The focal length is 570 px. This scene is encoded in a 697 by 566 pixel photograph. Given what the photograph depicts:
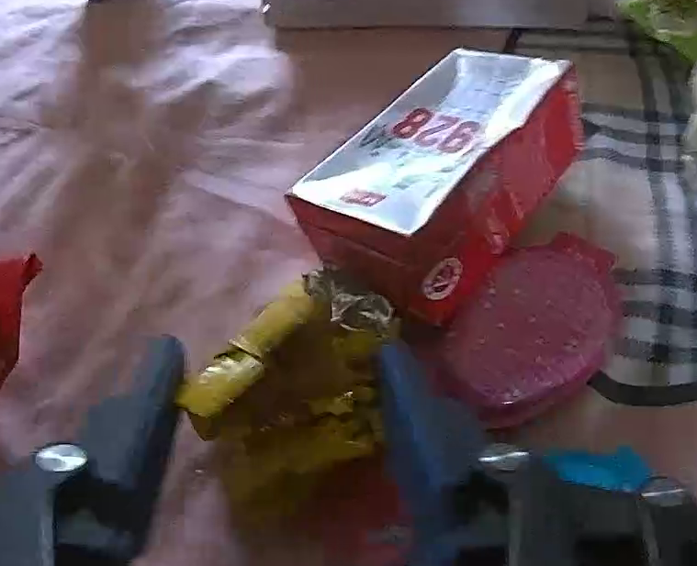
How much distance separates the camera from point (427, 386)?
10.4 centimetres

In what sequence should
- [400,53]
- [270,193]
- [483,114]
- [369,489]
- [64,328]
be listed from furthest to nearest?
[400,53] → [270,193] → [64,328] → [483,114] → [369,489]

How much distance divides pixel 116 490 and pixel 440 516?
0.05 m

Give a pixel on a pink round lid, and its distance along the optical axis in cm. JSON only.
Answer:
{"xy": [532, 317], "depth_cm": 13.7}

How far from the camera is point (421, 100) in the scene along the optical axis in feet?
0.54

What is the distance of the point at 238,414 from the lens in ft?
0.38

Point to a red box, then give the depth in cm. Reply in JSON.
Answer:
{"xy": [439, 180], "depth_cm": 13.3}

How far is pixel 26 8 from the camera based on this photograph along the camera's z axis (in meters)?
0.34

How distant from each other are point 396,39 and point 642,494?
0.21m

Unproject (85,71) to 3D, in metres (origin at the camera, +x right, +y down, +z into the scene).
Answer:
(-0.137, -0.110, 0.259)

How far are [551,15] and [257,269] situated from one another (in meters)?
0.17

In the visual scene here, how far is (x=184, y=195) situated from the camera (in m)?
0.19

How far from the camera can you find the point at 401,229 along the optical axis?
0.409 feet

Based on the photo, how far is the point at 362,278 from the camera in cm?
14.6

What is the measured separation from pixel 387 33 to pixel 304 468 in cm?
19.7

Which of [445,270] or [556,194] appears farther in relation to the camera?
[556,194]

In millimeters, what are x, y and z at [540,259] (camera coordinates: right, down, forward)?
(52, -5, 147)

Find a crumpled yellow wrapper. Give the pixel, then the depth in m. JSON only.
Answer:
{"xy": [293, 400], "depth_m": 0.119}

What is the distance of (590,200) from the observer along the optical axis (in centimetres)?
16.9

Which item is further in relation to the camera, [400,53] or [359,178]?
[400,53]
